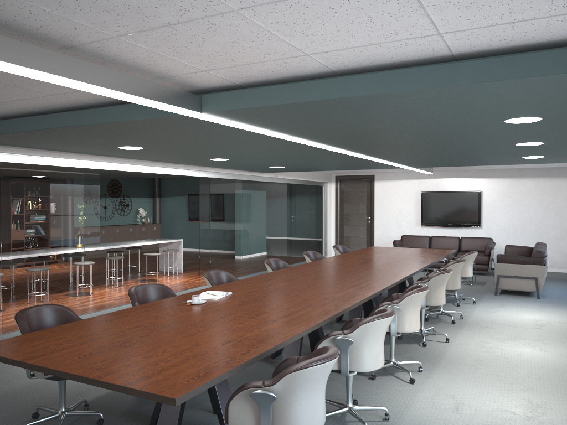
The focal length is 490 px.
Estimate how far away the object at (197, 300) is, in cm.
366.5
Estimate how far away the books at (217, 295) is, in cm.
394.7
